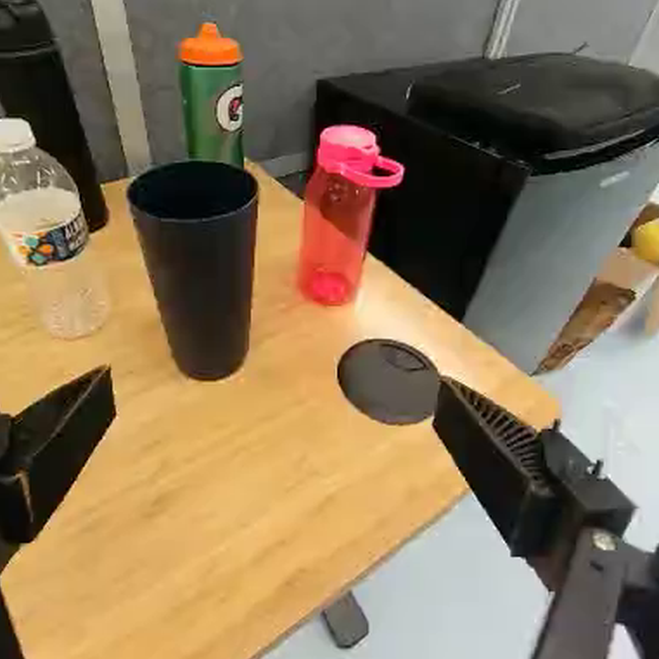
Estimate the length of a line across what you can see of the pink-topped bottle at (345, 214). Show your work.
Physical size ≈ 17.1 cm
Edge pixels: (322, 303), (368, 131)
Size in pixels = √((368 − 322)² + (303 − 131)²) = 178 px
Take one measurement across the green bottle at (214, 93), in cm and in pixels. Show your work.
Physical size ≈ 6.8 cm
Edge pixels: (182, 95), (240, 93)
Size in pixels = √((240 − 182)² + (95 − 93)²) = 58 px
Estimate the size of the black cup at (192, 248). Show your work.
Physical size ≈ 17.7 cm
Edge pixels: (192, 161), (192, 377)
Size in pixels = 377 − 161 = 216 px
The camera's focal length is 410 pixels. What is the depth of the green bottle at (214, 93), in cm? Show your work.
Distance = focal length × physical size ÷ size in pixels = 410 × 6.8 ÷ 58 = 48.1 cm
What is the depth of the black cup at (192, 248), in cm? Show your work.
Distance = focal length × physical size ÷ size in pixels = 410 × 17.7 ÷ 216 = 33.6 cm
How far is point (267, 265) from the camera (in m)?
0.48
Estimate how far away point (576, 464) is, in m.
0.12
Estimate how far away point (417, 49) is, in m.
0.83
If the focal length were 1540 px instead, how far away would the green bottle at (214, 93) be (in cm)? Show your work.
Distance = focal length × physical size ÷ size in pixels = 1540 × 6.8 ÷ 58 = 180.6 cm
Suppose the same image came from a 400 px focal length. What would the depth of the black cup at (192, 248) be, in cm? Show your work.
Distance = focal length × physical size ÷ size in pixels = 400 × 17.7 ÷ 216 = 32.8 cm
